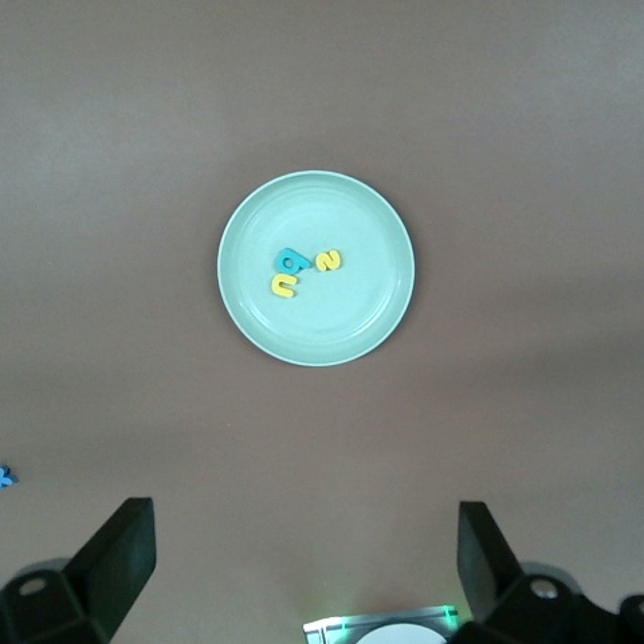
Does the blue plate stretch wider than 50 centimeters? (yes/no) No.
What's the z-distance of the blue plate from the camera? 55.4 centimeters.
